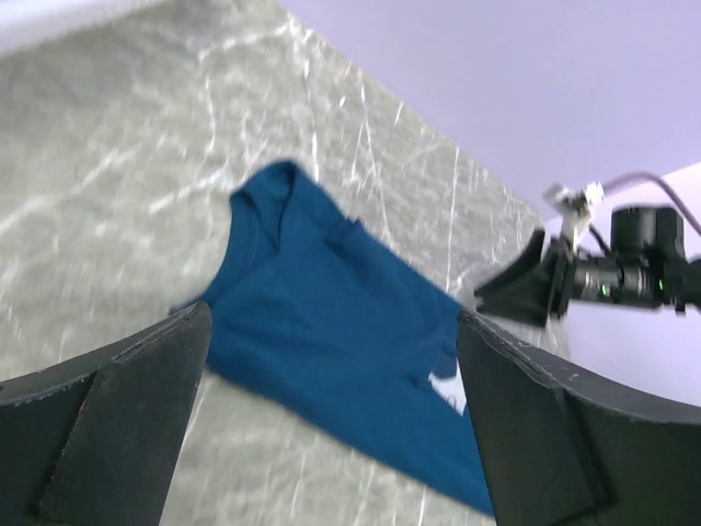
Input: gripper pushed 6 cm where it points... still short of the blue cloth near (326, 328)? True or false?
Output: true
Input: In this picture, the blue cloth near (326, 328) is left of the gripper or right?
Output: left
